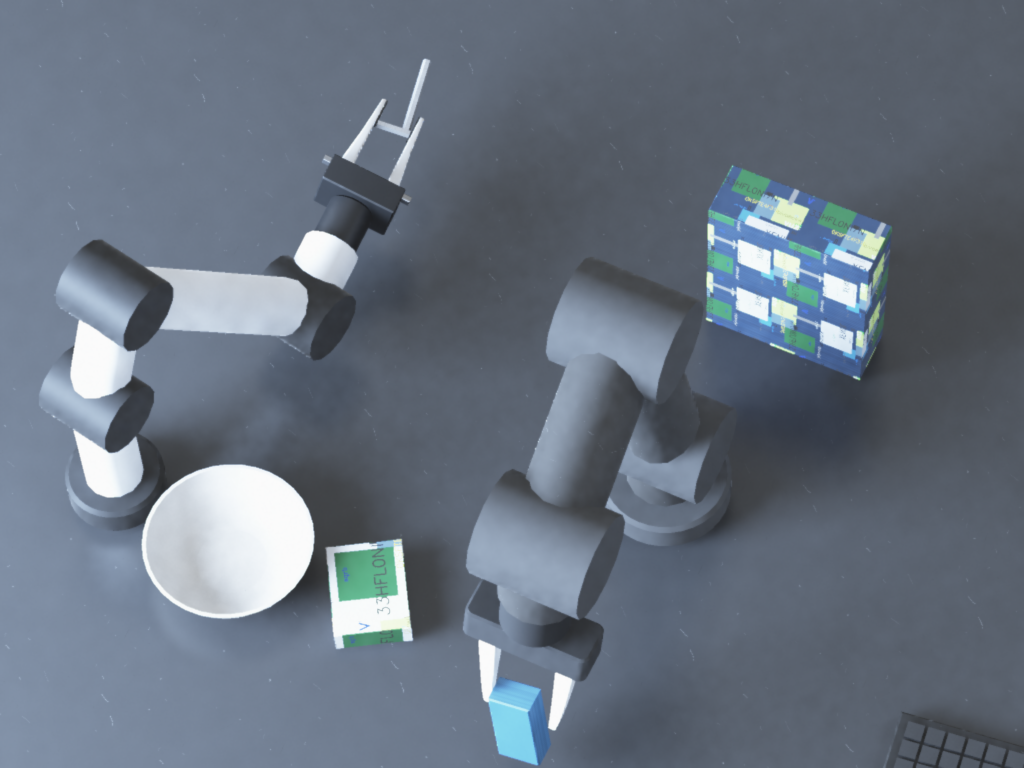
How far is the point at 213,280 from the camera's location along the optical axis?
12.680ft

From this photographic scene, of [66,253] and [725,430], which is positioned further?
[66,253]

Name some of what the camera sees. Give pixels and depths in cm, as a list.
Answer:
- box [368,594]: 391.8 cm
- bowl [228,541]: 397.6 cm

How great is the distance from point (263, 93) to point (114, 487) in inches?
19.34

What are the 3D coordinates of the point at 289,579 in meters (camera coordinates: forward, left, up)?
(3.933, 0.207, -0.182)

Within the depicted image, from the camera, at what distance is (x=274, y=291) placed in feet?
12.92

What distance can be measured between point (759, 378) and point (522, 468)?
0.25 m

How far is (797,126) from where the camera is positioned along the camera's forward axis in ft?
13.74

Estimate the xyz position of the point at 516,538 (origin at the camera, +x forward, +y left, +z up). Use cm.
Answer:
(352.2, -0.4, -12.9)

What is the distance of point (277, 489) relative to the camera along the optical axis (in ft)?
13.01

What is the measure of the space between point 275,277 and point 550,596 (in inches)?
22.89

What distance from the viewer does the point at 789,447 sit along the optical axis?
401.1 centimetres

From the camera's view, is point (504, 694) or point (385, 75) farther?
point (385, 75)

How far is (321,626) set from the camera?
3.93 meters

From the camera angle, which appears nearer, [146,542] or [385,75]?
[146,542]

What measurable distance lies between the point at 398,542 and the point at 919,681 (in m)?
0.50

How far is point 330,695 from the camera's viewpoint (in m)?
3.90

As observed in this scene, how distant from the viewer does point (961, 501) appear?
3.98 metres
